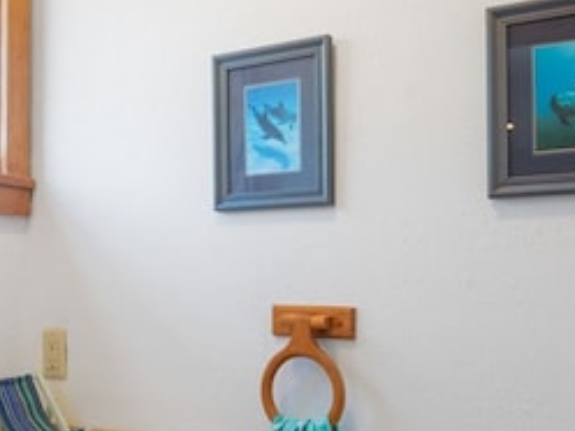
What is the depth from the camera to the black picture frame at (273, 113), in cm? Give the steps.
Opposite edges: (273, 44), (273, 209)
True span parallel to the image plane ~ 32.3 cm
Span in the image = 209 - 44 = 165 px
Focal length ~ 650 px
Depth = focal length * true span / span in the image = 650 * 32.3 / 165 = 127.2 cm
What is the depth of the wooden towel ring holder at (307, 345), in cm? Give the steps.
Opposite edges: (332, 306), (332, 426)
True span parallel to the image plane ~ 22.3 cm
Span in the image = 426 - 306 = 120 px
Depth = focal length * true span / span in the image = 650 * 22.3 / 120 = 120.8 cm
